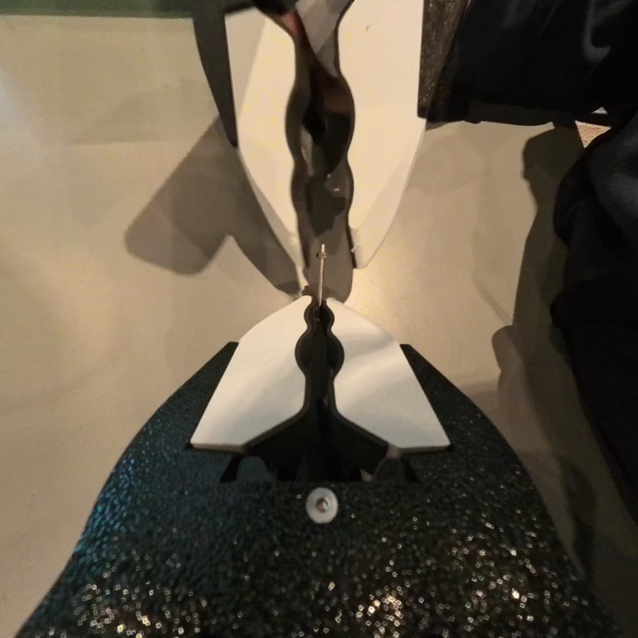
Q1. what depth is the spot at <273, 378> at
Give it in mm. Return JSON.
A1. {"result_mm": 81}

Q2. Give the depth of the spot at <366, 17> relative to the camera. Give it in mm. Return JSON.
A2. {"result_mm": 84}

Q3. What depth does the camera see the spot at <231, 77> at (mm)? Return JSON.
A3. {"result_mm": 103}

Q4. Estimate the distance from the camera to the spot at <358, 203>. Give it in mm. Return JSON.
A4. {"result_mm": 102}

